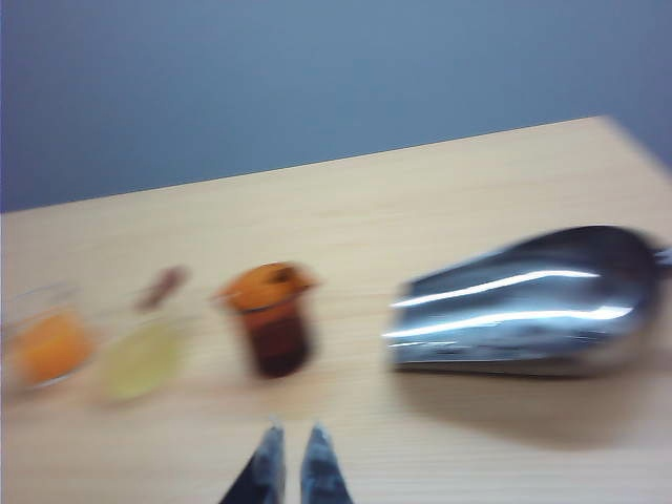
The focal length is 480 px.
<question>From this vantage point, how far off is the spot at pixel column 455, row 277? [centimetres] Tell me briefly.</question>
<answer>It's about 35.0 cm away.</answer>
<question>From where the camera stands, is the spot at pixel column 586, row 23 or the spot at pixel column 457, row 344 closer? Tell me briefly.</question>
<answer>I'd say the spot at pixel column 457, row 344.</answer>
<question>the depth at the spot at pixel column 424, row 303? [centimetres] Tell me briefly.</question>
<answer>It's about 34.8 cm away.</answer>
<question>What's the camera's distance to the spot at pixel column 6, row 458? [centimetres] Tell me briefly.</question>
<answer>Roughly 32.0 cm.</answer>
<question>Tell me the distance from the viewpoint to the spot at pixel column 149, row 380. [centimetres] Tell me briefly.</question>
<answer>Roughly 34.8 cm from the viewpoint.</answer>
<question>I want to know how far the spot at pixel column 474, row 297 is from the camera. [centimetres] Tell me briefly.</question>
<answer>About 33.9 cm.</answer>
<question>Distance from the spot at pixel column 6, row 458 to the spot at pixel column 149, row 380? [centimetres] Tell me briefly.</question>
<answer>Approximately 10.1 cm.</answer>
